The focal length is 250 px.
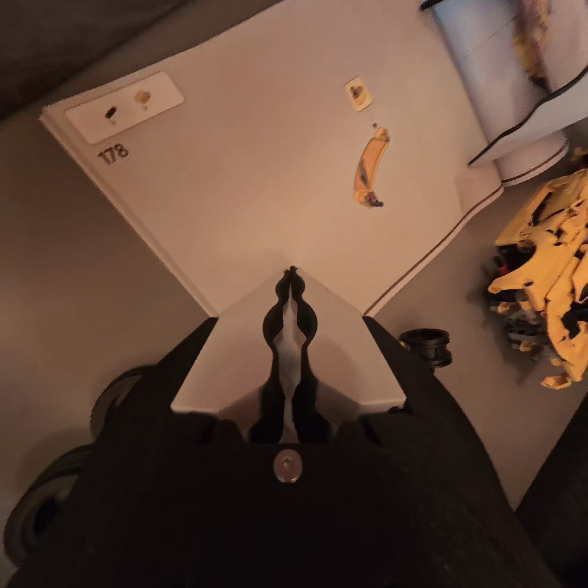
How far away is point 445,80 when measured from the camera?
0.633ft

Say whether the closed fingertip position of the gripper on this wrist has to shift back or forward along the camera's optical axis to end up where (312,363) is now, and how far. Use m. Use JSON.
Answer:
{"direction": "back", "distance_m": 0.076}

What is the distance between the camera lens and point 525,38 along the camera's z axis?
0.611 ft

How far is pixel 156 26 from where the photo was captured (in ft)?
0.42

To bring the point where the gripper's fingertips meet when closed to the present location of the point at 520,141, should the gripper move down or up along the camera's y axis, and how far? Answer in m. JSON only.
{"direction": "up", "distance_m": 0.094}

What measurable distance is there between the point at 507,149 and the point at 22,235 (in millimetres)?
301

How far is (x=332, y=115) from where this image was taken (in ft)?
0.54

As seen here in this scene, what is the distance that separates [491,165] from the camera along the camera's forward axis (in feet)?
0.71

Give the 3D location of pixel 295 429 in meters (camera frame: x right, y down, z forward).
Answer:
(0.001, 0.091, 0.164)

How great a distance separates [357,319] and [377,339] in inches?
0.46

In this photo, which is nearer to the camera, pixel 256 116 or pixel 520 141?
pixel 256 116

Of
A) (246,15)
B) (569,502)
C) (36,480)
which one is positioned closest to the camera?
(36,480)

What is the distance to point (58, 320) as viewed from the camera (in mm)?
119

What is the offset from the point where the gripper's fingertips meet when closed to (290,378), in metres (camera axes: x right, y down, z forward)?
(-0.002, 0.069, 0.006)

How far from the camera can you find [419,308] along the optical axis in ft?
0.67

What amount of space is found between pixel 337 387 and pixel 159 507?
0.149 feet

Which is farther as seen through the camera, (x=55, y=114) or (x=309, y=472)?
(x=55, y=114)

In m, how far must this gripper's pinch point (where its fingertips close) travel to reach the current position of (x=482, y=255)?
0.19

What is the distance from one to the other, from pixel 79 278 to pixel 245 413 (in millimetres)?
114

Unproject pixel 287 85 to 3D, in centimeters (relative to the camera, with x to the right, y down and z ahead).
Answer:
(-0.4, -13.0, 15.3)

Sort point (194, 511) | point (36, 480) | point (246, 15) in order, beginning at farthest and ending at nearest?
point (246, 15) → point (36, 480) → point (194, 511)

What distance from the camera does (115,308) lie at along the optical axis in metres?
0.13

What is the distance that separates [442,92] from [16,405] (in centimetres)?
32.9

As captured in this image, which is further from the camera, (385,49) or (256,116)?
(385,49)

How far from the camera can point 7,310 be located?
0.367 feet

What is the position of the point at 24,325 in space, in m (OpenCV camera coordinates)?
(-0.125, 0.015, 0.114)

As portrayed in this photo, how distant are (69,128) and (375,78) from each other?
0.18 metres
